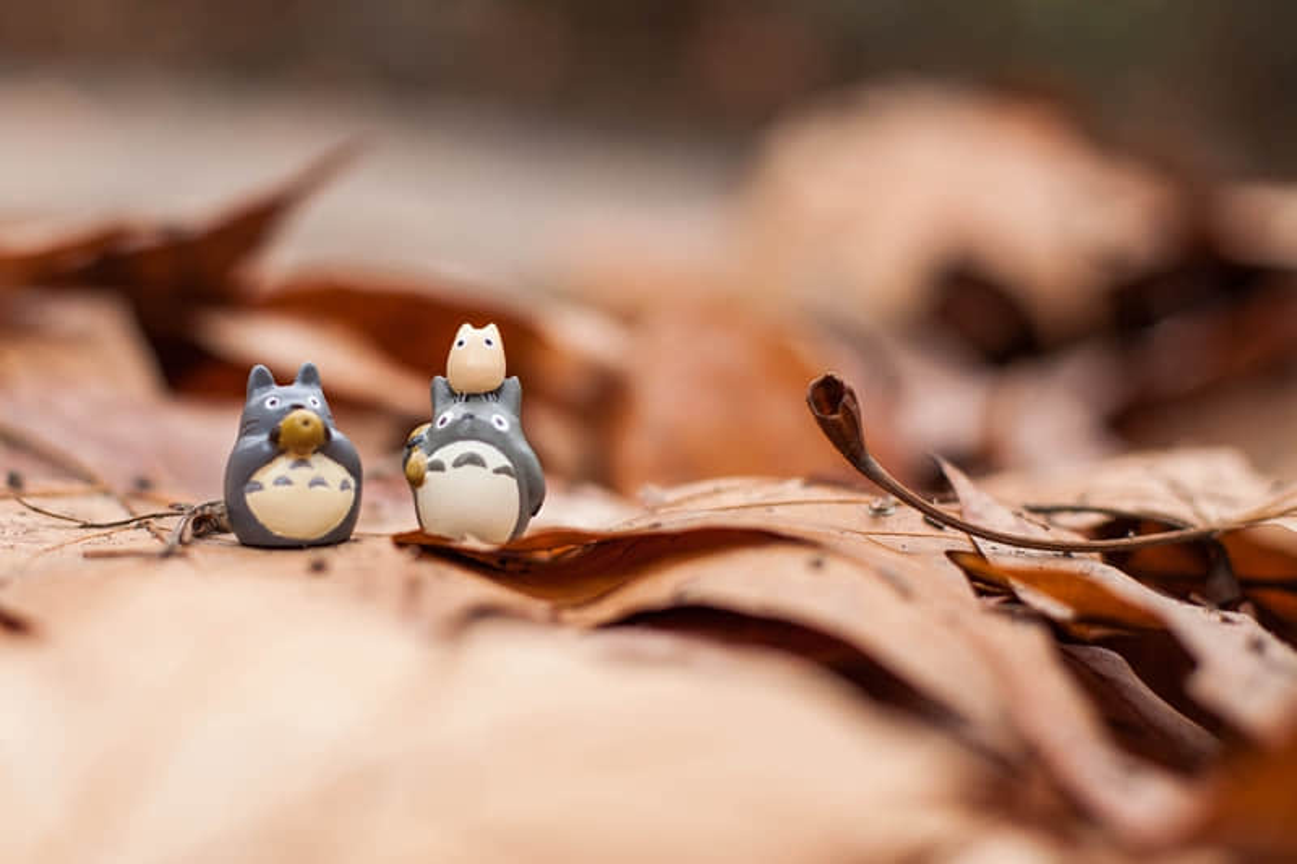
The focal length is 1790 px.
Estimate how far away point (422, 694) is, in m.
0.189
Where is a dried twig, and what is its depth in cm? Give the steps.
Position in the image: (855, 449)
Opposite edges: (806, 401), (1211, 540)
Apparent span = √((1211 − 806)² + (540 − 401)²) = 428 px
Actual span ≈ 5.6 cm
Depth = focal length × actual span ÷ apparent span = 1790 × 5.6 ÷ 428 = 23.4 cm
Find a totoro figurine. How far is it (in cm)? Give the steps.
Position in the image: (474, 454)
Opposite edges: (470, 328), (475, 538)
Apparent span = √((475 − 470)² + (538 − 328)²) = 210 px
Actual span ≈ 3.0 cm
Depth = focal length × actual span ÷ apparent span = 1790 × 3.0 ÷ 210 = 25.6 cm
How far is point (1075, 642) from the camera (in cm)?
22.6
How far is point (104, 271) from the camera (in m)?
0.364
